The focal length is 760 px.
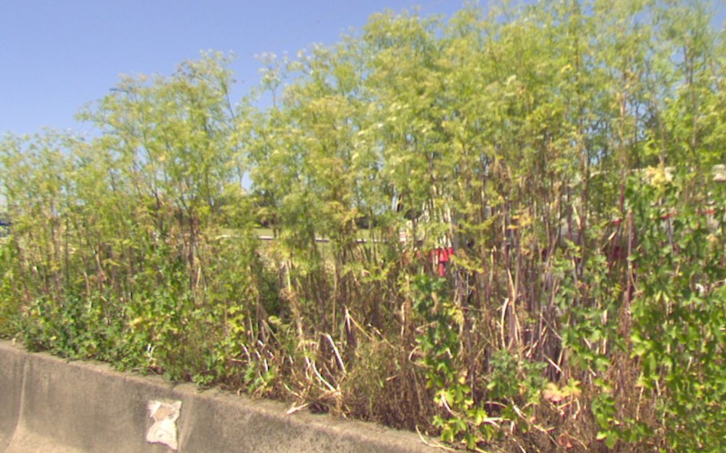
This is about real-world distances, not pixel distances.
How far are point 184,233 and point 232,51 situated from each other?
1.36 meters

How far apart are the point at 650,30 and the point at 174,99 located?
10.1 feet

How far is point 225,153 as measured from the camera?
3.91 meters

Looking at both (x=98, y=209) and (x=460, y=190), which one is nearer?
(x=460, y=190)

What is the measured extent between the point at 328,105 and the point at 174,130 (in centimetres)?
161

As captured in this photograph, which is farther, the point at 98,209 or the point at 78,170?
the point at 98,209

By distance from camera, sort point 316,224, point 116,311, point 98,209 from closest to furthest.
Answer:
point 316,224 < point 116,311 < point 98,209

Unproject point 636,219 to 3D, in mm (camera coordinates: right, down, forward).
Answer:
(1228, -30, 3311)

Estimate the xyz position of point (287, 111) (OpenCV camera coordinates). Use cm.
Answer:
(-34, -52, 354)

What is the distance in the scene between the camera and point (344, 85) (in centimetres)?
400

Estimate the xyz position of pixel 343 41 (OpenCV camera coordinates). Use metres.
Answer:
(-0.09, -0.92, 3.87)

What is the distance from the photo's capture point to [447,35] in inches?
150

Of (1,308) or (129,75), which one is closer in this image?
(129,75)

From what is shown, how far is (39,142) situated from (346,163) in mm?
2964

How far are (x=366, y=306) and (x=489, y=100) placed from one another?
1.27m

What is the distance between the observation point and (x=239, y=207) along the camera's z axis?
13.4ft

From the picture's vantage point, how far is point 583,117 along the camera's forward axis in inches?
108

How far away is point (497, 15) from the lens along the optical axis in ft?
9.66

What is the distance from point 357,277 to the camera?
319 cm

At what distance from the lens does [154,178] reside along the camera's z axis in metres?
4.80

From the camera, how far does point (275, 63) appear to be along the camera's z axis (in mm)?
4285

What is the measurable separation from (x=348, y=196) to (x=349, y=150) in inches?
14.3

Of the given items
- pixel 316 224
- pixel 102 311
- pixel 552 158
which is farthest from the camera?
pixel 102 311
